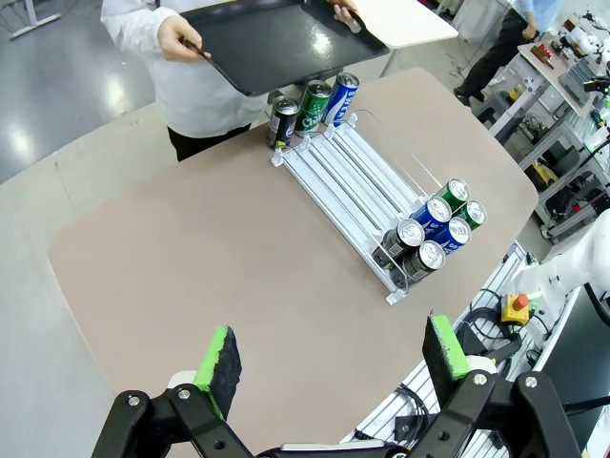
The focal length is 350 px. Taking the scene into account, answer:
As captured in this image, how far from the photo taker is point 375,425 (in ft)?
2.187

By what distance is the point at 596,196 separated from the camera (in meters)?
1.860

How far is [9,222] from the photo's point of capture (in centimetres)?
127.9

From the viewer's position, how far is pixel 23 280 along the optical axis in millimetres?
1204

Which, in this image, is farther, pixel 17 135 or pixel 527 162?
pixel 527 162

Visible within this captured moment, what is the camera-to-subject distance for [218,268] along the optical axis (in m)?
0.587

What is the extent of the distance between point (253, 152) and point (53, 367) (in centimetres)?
126.9

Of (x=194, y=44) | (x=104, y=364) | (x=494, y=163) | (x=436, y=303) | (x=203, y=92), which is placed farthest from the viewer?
(x=494, y=163)

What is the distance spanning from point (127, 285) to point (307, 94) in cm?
49.0

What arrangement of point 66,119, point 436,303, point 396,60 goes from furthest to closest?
1. point 66,119
2. point 396,60
3. point 436,303

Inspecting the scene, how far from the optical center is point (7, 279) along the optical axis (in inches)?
46.28

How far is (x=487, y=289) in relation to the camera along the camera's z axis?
35.15 inches

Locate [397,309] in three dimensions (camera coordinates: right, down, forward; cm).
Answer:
(18.0, 14.9, 63.7)

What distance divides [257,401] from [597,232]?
34.70 inches

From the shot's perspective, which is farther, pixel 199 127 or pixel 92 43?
pixel 92 43

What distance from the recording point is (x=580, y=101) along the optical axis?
1.474 metres

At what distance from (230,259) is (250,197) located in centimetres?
13.2

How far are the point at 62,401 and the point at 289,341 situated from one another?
47.73 inches

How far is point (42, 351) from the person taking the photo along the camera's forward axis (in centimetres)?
111.4

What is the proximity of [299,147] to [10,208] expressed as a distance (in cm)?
160.6

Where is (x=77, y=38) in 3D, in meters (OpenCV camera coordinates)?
(-1.707, -1.455, 1.905)

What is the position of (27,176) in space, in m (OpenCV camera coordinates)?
(-1.477, -0.297, 1.401)

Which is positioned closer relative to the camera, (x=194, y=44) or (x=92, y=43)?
(x=194, y=44)
